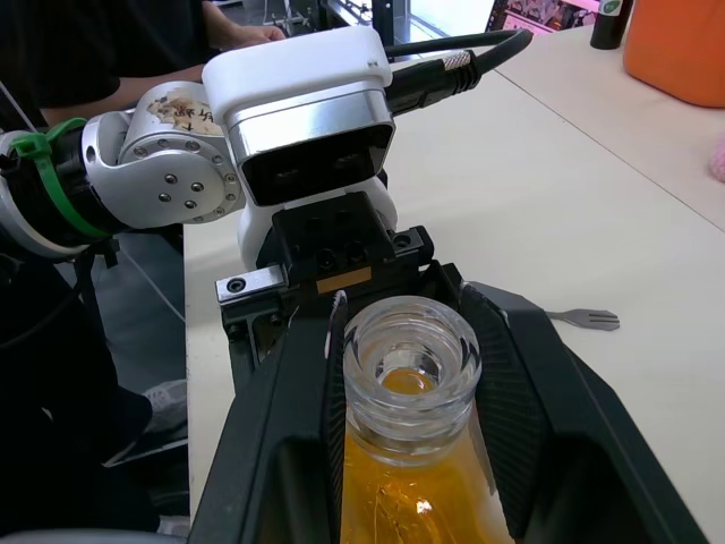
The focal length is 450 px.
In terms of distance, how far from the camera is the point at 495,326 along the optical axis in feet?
0.252

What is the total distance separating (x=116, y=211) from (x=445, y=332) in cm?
17.7

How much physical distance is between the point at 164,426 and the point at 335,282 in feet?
3.565

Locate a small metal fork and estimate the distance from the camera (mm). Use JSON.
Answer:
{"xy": [580, 319], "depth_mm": 281}

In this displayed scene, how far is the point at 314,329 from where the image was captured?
0.076 m

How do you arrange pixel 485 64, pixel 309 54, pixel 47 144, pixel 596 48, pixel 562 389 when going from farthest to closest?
pixel 596 48 → pixel 47 144 → pixel 485 64 → pixel 309 54 → pixel 562 389

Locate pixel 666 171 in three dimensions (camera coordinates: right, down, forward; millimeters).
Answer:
(265, -83, 389)

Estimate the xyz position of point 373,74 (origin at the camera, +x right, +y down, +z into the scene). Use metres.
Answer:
(0.002, -0.045, 0.105)

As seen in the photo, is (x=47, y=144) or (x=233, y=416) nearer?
(x=233, y=416)

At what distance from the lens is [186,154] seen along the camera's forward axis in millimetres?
189

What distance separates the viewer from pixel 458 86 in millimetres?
137

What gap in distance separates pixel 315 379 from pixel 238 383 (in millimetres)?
76

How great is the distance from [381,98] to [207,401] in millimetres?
212

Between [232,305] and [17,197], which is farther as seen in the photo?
[17,197]

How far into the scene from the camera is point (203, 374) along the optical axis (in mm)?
269

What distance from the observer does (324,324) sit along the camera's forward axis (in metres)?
0.077

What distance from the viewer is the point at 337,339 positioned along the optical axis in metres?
0.078

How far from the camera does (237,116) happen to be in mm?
102
